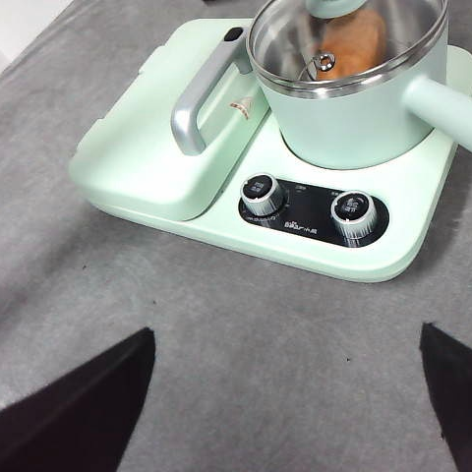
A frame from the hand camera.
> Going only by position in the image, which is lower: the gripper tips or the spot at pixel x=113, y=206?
In the image, the gripper tips appear lower than the spot at pixel x=113, y=206.
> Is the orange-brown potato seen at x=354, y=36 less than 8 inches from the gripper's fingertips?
No
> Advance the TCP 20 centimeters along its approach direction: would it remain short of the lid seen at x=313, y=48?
Yes
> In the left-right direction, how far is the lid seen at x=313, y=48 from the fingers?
20 millimeters right to line up with the lid seen at x=313, y=48.
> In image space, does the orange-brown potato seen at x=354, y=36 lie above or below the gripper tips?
The orange-brown potato seen at x=354, y=36 appears above the gripper tips in the photo.
